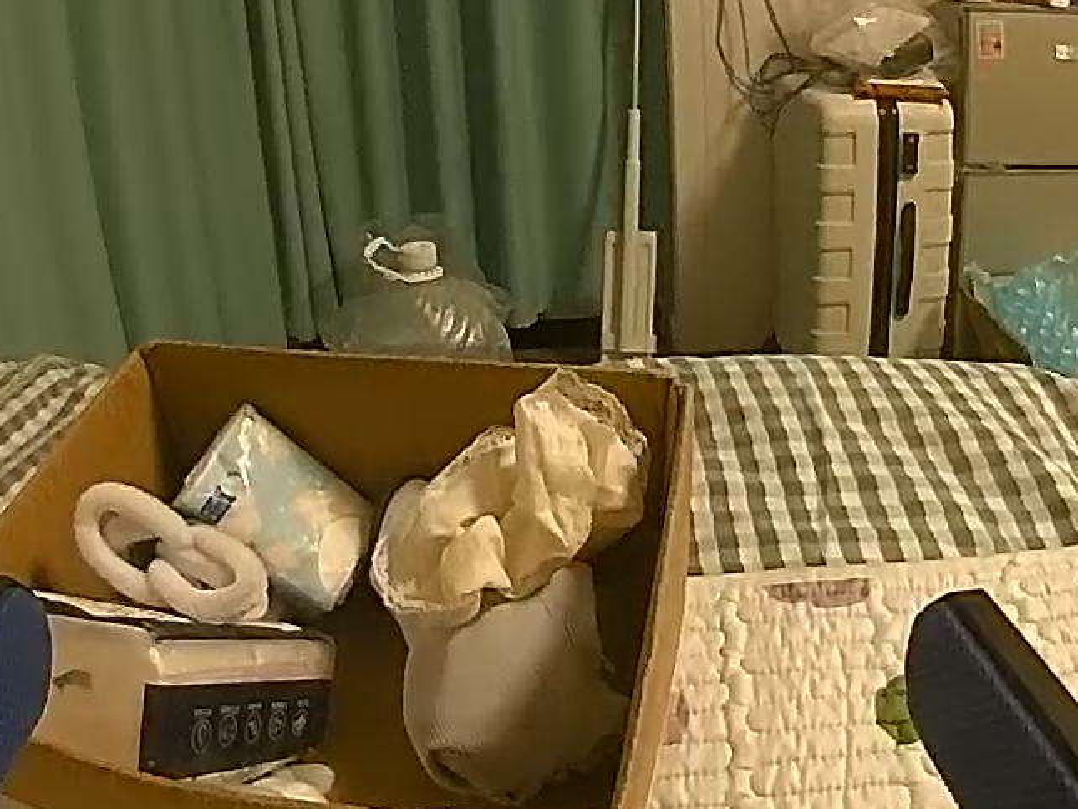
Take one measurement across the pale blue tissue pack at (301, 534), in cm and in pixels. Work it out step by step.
Physical size ≈ 7.5 cm
Endpoints: (203, 455), (355, 578)
Apparent size = √((355 - 203)² + (578 - 455)²) = 196 px
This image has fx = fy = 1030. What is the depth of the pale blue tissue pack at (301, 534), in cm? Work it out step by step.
Distance = focal length × physical size / apparent size = 1030 × 7.5 / 196 = 39.4 cm
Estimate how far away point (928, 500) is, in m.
0.445
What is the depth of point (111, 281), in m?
1.589
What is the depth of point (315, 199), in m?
2.300
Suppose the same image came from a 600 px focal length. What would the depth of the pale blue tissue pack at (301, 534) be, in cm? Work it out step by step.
Distance = focal length × physical size / apparent size = 600 × 7.5 / 196 = 23.0 cm
